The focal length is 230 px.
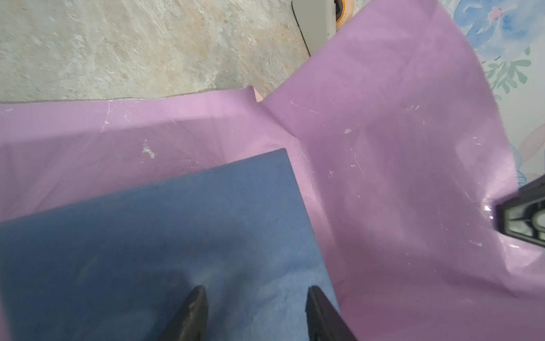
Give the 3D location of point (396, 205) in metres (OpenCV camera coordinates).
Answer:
(0.099, 0.026, 0.192)

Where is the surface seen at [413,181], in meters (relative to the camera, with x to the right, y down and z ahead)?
(0.104, 0.007, 0.179)

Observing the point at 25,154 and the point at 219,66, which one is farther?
the point at 219,66

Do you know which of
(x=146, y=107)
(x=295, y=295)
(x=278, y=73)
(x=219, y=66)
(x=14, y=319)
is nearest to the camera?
(x=14, y=319)

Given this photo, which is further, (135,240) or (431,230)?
(431,230)

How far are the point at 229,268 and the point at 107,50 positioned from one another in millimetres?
173

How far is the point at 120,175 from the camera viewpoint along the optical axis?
5.94 inches

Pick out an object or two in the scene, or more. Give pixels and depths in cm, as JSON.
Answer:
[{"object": "tape dispenser", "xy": [317, 14], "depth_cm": 29.0}]

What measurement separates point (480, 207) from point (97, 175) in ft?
0.794

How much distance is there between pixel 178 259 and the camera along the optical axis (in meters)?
0.094

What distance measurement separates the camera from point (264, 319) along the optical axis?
11.0cm

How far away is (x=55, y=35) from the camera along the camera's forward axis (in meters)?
0.146

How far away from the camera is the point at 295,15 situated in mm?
314

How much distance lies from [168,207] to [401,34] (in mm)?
150

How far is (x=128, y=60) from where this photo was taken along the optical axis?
0.560ft

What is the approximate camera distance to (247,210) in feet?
0.385

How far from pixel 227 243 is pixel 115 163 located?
0.102 meters

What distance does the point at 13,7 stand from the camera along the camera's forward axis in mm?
136
